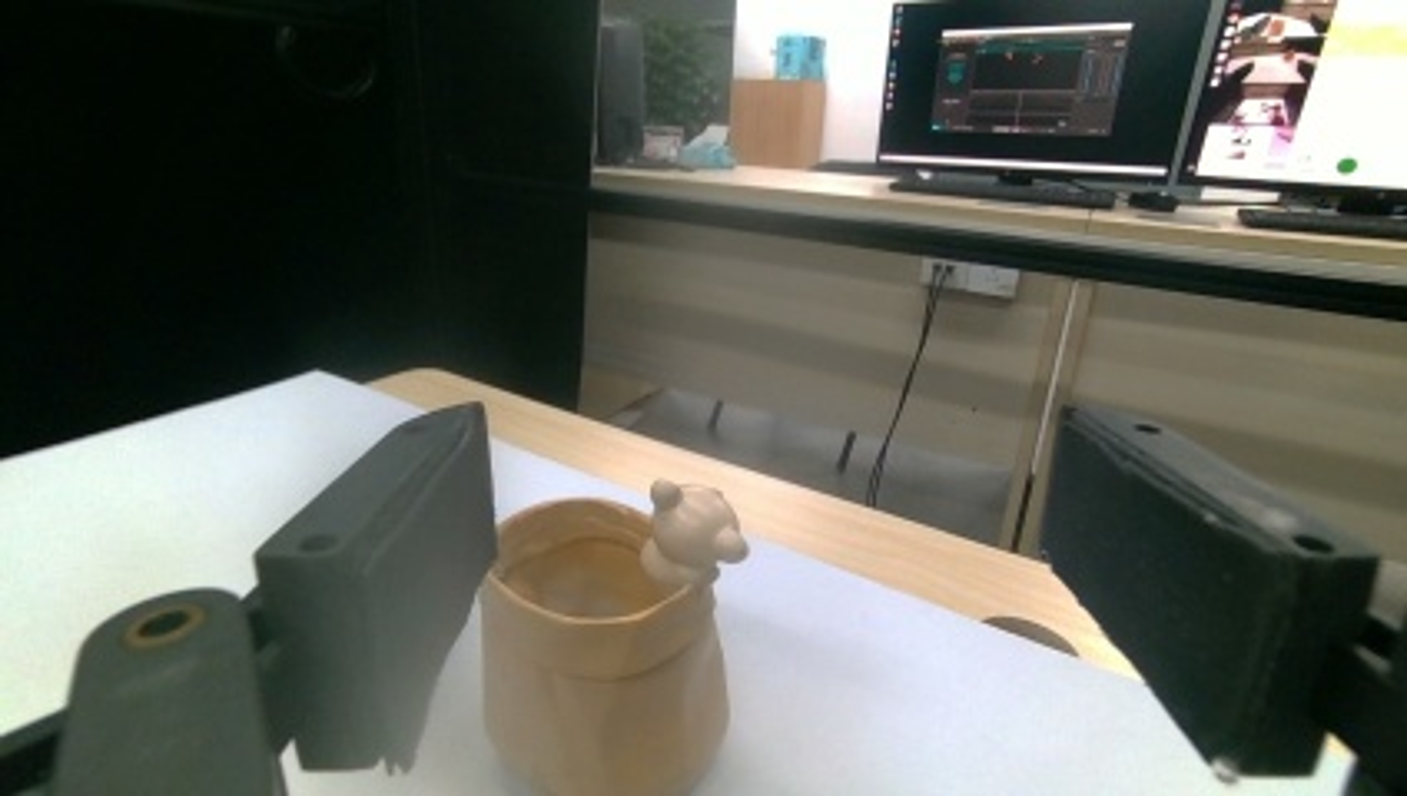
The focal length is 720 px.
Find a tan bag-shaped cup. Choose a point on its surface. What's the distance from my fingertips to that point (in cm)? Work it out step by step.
Where the fingertips would meet: at (759, 438), depth ≈ 11.2 cm
Tan bag-shaped cup: at (602, 655), depth ≈ 20.1 cm
Forward = object depth − fingertip depth = 20.1 − 11.2 = 8.9 cm
Right of the fingertips ≈ -3.7 cm
Down from the fingertips ≈ 6.6 cm
Total distance = √(forward² + right² + down²) = √(8.9² + (-3.7)² + 6.6²) = 11.7 cm
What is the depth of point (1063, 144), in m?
1.49
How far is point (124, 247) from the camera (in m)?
1.15
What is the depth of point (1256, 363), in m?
1.12
